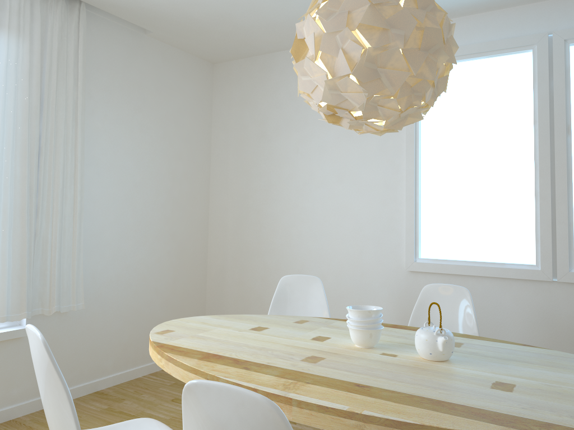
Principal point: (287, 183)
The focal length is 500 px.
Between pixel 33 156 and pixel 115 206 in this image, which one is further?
pixel 115 206

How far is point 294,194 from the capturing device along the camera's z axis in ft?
13.5

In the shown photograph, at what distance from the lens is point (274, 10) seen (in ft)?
11.4

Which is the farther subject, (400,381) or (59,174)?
(59,174)

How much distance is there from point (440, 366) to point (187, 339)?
1.03 meters

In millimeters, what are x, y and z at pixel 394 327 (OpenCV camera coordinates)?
(525, 705, 2426)

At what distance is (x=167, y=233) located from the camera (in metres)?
4.15

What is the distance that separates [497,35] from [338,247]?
1.89m

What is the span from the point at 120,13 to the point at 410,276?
282 cm

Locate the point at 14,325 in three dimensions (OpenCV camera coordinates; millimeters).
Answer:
(-1701, 888, 3100)

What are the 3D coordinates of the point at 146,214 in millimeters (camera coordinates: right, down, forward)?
(-1119, 247, 3954)

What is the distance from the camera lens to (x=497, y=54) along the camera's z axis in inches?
131

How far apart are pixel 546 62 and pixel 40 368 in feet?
10.5

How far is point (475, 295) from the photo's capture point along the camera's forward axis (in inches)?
131

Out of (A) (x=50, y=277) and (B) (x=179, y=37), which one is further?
(B) (x=179, y=37)

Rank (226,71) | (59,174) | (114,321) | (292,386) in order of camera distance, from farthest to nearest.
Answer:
1. (226,71)
2. (114,321)
3. (59,174)
4. (292,386)

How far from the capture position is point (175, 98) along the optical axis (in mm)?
4259

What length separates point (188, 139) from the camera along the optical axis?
173 inches

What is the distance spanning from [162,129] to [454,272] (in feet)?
8.30

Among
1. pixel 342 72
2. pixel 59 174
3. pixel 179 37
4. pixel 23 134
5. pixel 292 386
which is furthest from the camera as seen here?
pixel 179 37

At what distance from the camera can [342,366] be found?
69.4 inches

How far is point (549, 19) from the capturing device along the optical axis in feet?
10.5

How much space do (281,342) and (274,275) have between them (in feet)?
6.83
